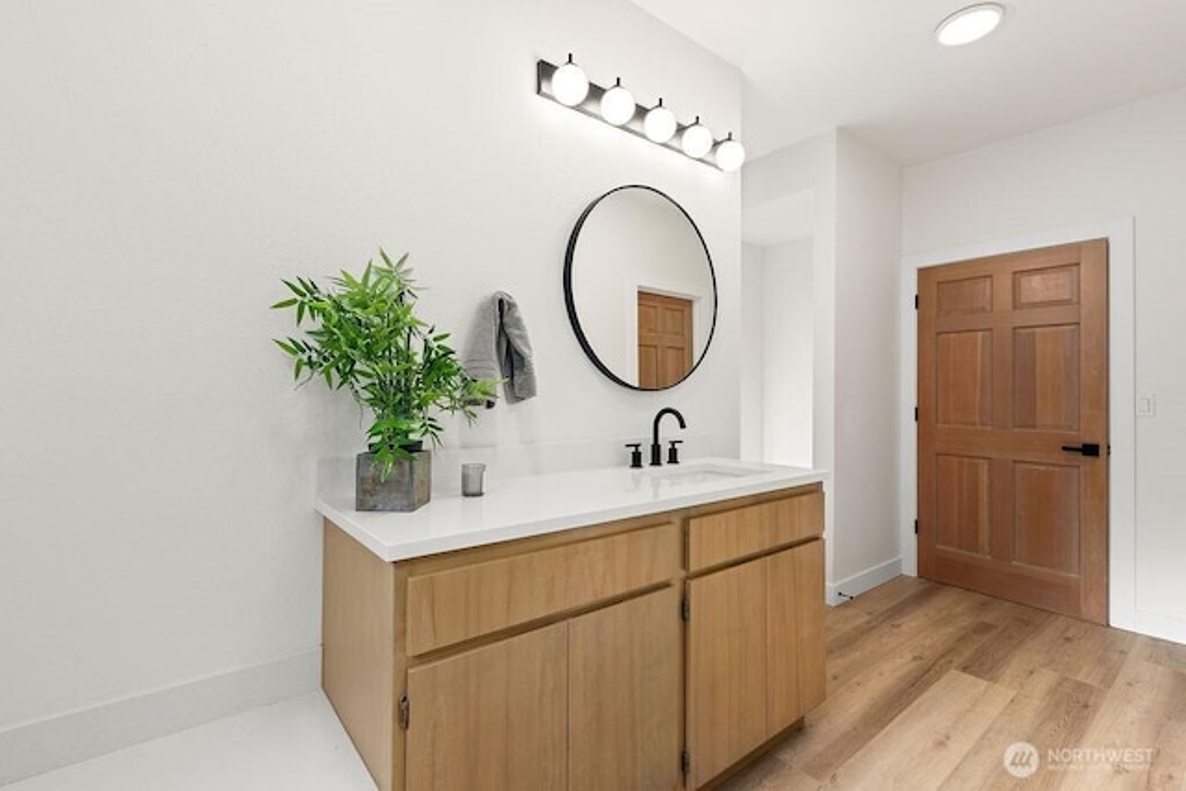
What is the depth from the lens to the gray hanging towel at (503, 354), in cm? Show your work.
Opposite edges: (487, 295), (514, 404)
True span parallel to the image plane ≈ 33.4 cm
Span in the image = √((514 − 487)² + (404 − 295)²) = 112 px
Focal length ≈ 550 px
Depth = focal length × true span ÷ span in the image = 550 × 33.4 ÷ 112 = 164.0 cm
